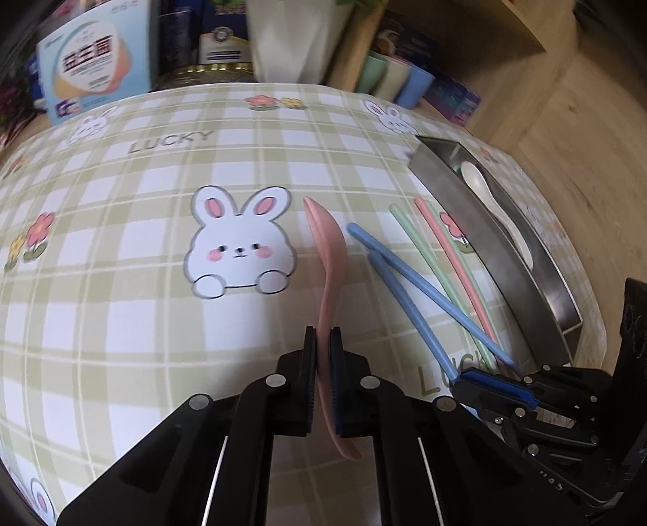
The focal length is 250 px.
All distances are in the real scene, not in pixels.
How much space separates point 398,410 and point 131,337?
0.450 ft

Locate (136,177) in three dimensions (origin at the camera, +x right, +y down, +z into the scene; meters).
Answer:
(-0.160, -0.079, 0.161)

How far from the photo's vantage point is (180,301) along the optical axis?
0.126 metres

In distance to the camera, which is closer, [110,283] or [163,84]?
[110,283]

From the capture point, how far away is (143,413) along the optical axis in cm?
8.9

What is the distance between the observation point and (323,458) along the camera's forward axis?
4.02 inches

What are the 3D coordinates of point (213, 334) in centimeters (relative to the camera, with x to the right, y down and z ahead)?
(-5.8, 3.5, 12.2)

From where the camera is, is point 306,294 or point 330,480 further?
point 306,294

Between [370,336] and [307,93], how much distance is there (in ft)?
1.134

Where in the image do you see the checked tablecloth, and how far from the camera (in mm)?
(121,324), 108 mm

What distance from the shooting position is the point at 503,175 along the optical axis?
0.375 meters

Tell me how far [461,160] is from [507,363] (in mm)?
247

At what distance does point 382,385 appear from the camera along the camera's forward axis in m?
0.077

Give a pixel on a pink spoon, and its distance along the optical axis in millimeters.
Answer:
(330, 259), 124 millimeters

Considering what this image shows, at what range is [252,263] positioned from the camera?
14.9 cm

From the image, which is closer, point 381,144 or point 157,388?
point 157,388

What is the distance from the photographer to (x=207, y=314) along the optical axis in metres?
0.126

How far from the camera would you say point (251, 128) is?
225 mm

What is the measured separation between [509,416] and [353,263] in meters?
0.144
